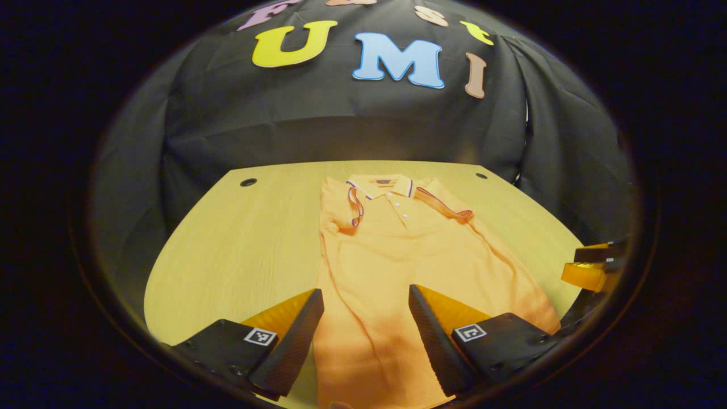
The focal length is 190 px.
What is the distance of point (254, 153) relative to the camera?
593 mm

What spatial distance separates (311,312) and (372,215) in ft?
0.919

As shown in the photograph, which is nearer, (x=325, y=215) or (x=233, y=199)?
(x=325, y=215)

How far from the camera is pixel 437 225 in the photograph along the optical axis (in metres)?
0.350

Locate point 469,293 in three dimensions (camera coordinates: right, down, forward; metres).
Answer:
(0.161, 0.147, 0.211)

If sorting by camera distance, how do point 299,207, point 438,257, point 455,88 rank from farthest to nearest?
point 455,88, point 299,207, point 438,257

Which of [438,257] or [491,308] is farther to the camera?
[438,257]

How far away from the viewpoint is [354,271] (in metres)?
0.250

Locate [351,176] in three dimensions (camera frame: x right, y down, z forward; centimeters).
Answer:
(-3.4, -10.1, 51.1)

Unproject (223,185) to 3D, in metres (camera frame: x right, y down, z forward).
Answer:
(-0.459, -0.085, 0.464)

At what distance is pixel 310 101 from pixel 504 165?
101.9 cm

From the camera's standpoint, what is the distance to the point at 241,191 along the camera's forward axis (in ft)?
1.429

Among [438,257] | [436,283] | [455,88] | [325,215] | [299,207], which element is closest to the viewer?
[436,283]

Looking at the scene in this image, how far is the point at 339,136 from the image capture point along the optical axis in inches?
24.52

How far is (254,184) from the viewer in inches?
18.85

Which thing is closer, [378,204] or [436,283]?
[436,283]

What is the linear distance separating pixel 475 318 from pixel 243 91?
2.910 ft

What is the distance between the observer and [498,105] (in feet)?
1.988

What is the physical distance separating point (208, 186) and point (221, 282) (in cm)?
70.3

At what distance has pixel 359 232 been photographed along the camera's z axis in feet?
1.065

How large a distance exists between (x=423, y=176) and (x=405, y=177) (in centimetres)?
10.0

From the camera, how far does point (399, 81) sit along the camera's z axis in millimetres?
531

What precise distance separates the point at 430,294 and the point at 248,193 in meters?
0.495
